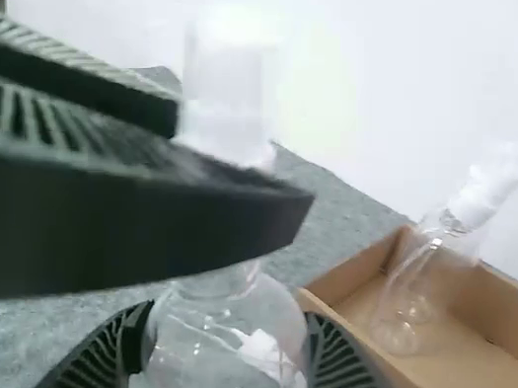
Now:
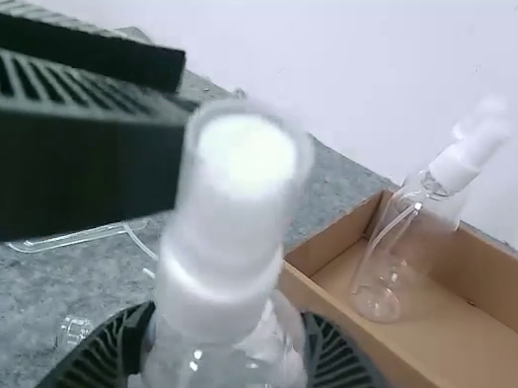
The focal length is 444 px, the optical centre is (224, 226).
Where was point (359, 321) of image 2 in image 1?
[379, 351]
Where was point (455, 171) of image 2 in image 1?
[473, 209]
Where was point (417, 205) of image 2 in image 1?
[436, 241]
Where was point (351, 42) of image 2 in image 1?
[371, 86]
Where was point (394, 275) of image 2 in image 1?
[412, 310]
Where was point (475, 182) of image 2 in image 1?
[493, 221]
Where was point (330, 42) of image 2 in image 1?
[350, 85]
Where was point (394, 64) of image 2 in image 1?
[412, 107]
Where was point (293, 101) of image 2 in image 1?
[313, 139]
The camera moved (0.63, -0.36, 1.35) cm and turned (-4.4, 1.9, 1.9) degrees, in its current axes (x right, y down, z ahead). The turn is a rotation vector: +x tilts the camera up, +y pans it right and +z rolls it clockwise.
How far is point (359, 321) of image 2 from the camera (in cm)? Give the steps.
In image 1: (379, 351)
Lens distortion: small
Corrected for the turn = (379, 351) rotated by (4.4, -1.9, -1.9) degrees = (363, 309)
Disparity in y = 309 - 321 = -12 px
Pixels from centre = 309 - 226 = 83 px
Depth = (focal length * move down - pixels from centre * move ahead) / disparity = (444 * (-0.36) - 83 * 1.35) / (-12) = (-159.84 - 112.05) / (-12) = -271.89 / (-12) = 22.7 cm
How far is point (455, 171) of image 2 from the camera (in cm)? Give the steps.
In image 1: (473, 209)
Lens distortion: small
Corrected for the turn = (473, 209) rotated by (4.4, -1.9, -1.9) degrees = (454, 167)
Disparity in y = 167 - 171 = -4 px, too small to triangulate
Depth by eye ~ 24.2 cm
